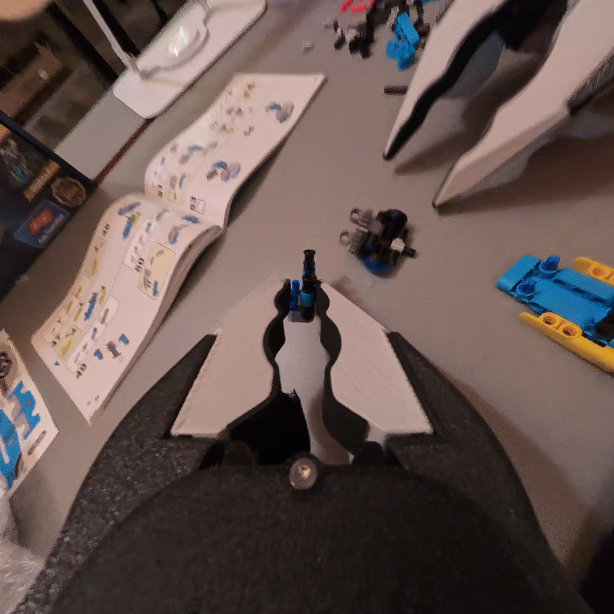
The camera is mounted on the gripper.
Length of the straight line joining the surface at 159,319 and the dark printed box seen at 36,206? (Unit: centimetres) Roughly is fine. roughly 23 cm
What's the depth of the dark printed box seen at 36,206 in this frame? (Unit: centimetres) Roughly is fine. roughly 28 cm
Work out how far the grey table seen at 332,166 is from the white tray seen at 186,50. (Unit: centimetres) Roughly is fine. roughly 33 cm
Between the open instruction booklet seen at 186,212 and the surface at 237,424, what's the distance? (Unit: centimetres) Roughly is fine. roughly 23 cm
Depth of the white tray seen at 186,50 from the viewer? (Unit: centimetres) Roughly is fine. roughly 35 cm
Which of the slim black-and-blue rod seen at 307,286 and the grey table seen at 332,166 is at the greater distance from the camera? the grey table
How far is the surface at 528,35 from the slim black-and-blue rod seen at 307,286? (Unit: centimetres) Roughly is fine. roughly 19 cm
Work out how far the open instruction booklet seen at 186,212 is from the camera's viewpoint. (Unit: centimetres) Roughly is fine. roughly 24 cm
